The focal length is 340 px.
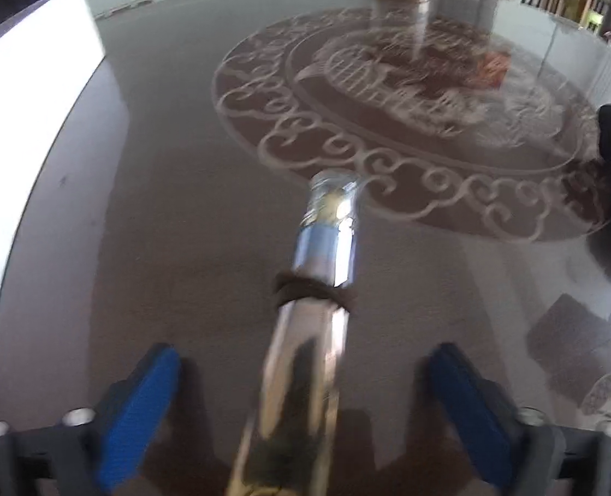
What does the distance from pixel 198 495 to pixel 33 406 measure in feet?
0.28

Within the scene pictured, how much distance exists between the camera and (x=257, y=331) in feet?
0.39

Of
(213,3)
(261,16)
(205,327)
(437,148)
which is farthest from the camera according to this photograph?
(213,3)

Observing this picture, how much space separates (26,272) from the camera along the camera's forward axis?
134 mm

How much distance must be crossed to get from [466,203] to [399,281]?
0.06 metres

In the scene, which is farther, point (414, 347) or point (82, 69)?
point (82, 69)

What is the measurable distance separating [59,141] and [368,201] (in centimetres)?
22.4

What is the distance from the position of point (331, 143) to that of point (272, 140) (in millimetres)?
31

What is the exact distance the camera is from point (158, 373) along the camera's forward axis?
9.4cm

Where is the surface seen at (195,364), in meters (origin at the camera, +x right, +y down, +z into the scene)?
(-0.040, 0.042, 0.113)

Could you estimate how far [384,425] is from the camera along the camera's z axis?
3.92 inches

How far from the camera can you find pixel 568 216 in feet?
0.47

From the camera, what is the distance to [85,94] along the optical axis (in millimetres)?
228

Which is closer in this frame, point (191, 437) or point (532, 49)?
point (191, 437)

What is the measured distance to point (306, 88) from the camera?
20.1cm

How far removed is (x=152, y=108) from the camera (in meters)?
0.20

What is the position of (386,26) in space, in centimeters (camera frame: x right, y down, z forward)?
(7.8, -21.4, 26.7)

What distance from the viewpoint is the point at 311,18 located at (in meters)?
0.28

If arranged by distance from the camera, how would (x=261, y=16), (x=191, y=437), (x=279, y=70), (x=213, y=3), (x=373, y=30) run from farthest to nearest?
(x=213, y=3) → (x=261, y=16) → (x=373, y=30) → (x=279, y=70) → (x=191, y=437)

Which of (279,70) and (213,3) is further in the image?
(213,3)

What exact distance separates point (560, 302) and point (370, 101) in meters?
0.16

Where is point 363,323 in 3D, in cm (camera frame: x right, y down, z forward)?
(2.1, 2.7, 12.0)

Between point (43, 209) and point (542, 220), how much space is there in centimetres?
28.1
